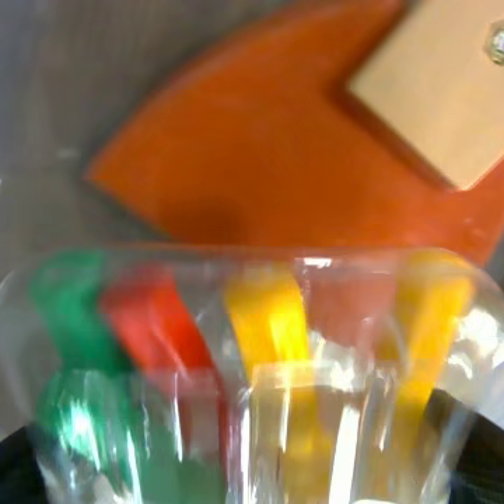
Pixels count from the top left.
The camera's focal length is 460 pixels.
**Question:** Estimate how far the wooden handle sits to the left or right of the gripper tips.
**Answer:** Right by 0.039 m.

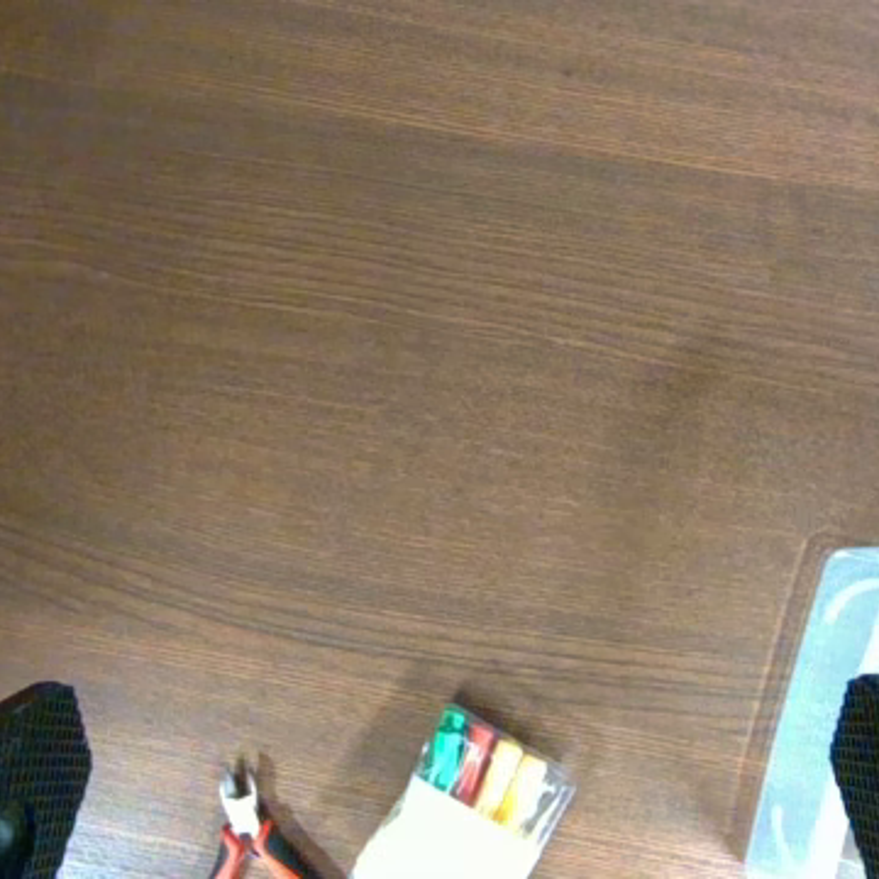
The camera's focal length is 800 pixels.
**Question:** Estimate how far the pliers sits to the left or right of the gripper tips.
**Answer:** Left by 0.102 m.

